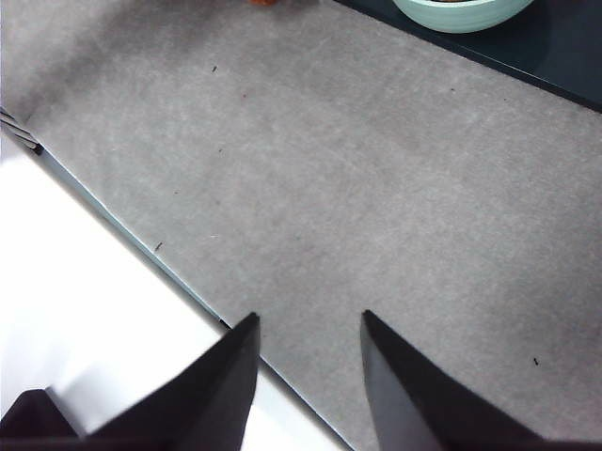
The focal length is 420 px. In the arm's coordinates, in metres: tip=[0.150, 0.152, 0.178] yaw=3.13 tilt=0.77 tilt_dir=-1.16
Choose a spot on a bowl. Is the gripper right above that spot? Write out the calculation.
Bowl: at (461, 15)
Where the gripper would land: (400, 346)
Gap right in the picture ~ 0.055 m
Gap up in the picture ~ 0.183 m
Picture right, in the arm's axes = (cos(yaw), sin(yaw)) = (cos(3.13), sin(3.13)) = (-1.000, 0.012)
Picture up, in the arm's axes = (-sin(yaw), cos(yaw)) = (-0.012, -1.000)
Move = gap right * picture right + gap up * picture up = 0.055 * (-1.000, 0.012) + 0.183 * (-0.012, -1.000) = (-0.057, -0.182) m
Goal = tip + move = (0.150, 0.152) + (-0.057, -0.182) = (0.093, -0.030) m
Length of the move = sqrt((-0.057)**2 + (-0.182)**2) = 0.191 m
Lined up (within 0.02 m)? 0.191 >= 0.02, so no
